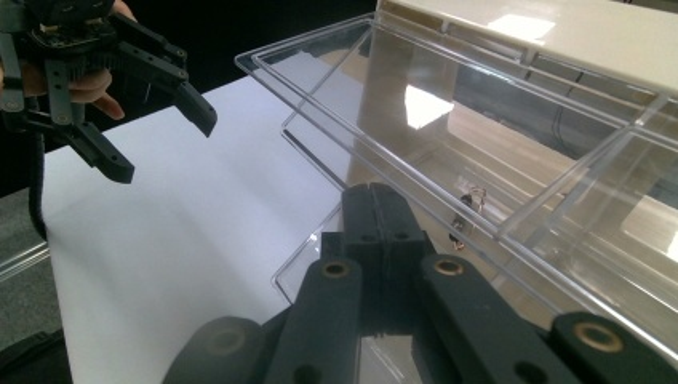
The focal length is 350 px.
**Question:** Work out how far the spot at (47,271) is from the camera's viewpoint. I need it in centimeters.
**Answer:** The camera is 119 centimeters from the spot at (47,271).

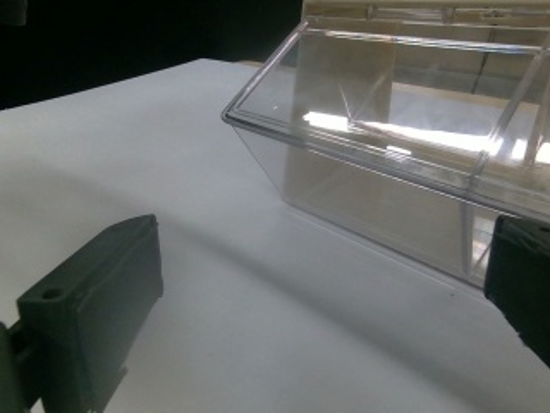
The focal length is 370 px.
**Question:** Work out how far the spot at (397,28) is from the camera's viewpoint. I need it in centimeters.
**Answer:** The camera is 19 centimeters from the spot at (397,28).

